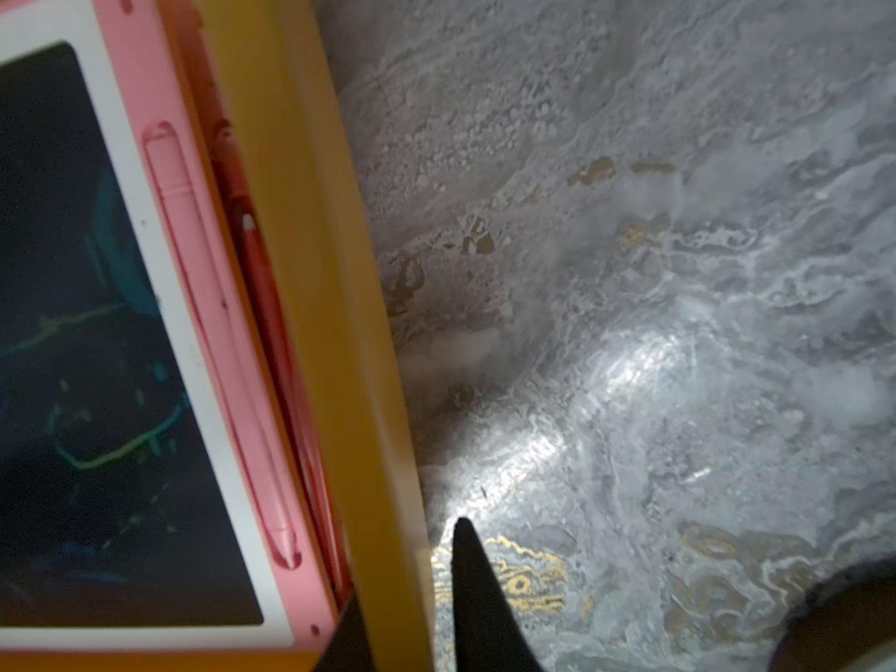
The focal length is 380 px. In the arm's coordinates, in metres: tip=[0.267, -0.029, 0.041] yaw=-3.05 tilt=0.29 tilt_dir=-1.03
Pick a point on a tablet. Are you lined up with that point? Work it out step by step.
Tablet: pixel (108, 523)
Spot straight below the gripper: (447, 471)
Error right in the image ≈ -0.103 m
Error up in the image ≈ -0.012 m
Image right, in the arm's axes = (cos(yaw), sin(yaw)) = (cos(-3.05), sin(-3.05)) = (-0.996, -0.091)
Image up, in the arm's axes = (-sin(yaw), cos(yaw)) = (0.091, -0.996)
Move = error right * image right + error up * image up = -0.103 * (-0.996, -0.091) + (-0.012) * (0.091, -0.996) = (0.101, 0.021) m
Target = tip + move = (0.267, -0.029) + (0.101, 0.021) = (0.368, -0.008) m
Distance to move = sqrt(0.101^2 + 0.021^2) = 0.103 m
Lined up (within 0.02 m)? 0.103 >= 0.02, so no
